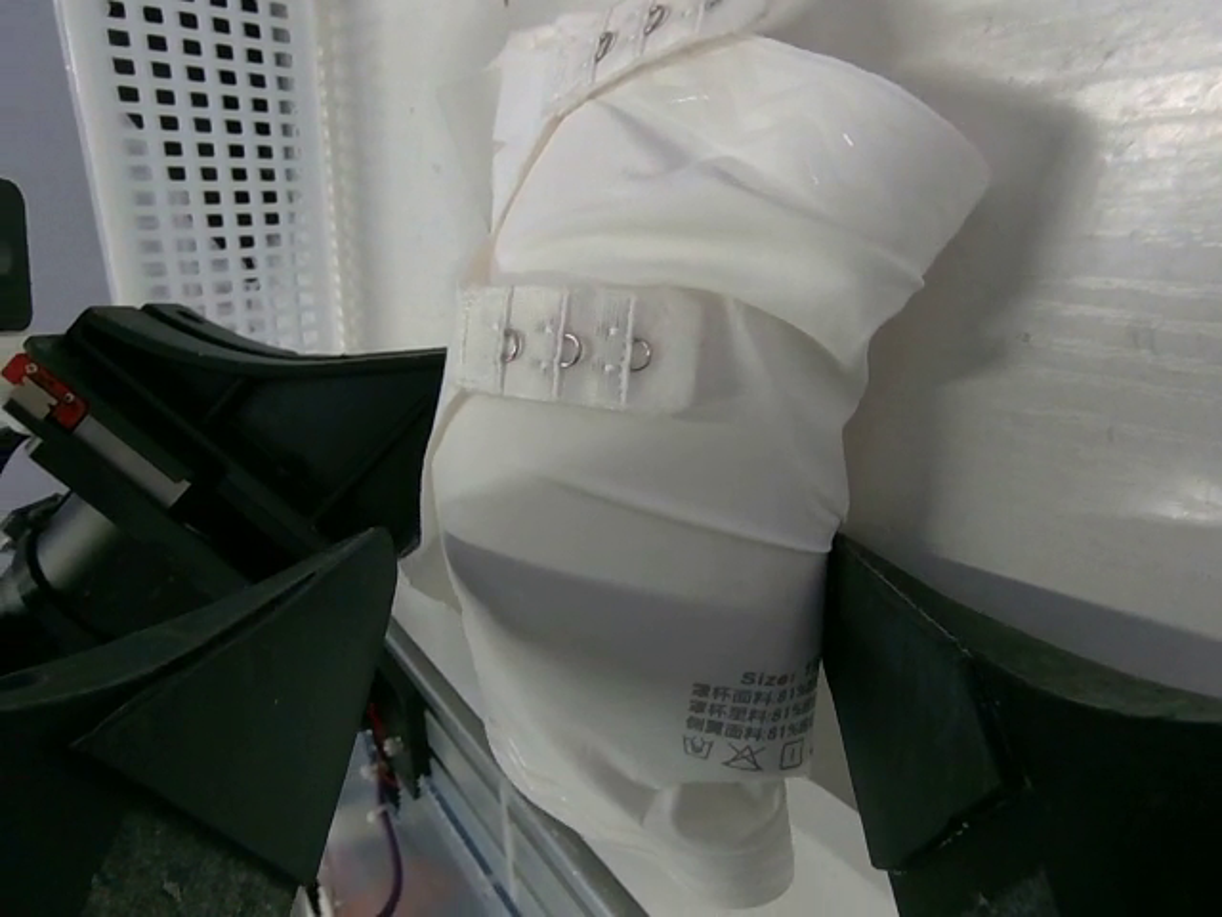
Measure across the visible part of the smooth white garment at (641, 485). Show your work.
Physical span ~ 13.9 cm
Opposite edges: (550, 811), (766, 40)
Span in pixels = sqrt((766 - 550)**2 + (811 - 40)**2) = 801 px
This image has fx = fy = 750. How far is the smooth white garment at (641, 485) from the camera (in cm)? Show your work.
Depth = focal length * physical span / span in pixels = 750 * 13.9 / 801 = 13.0 cm
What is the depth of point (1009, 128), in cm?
10.7
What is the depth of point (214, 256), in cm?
35.7
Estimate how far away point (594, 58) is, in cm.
12.7
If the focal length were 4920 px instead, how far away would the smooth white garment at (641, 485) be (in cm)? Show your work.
Depth = focal length * physical span / span in pixels = 4920 * 13.9 / 801 = 85.4 cm
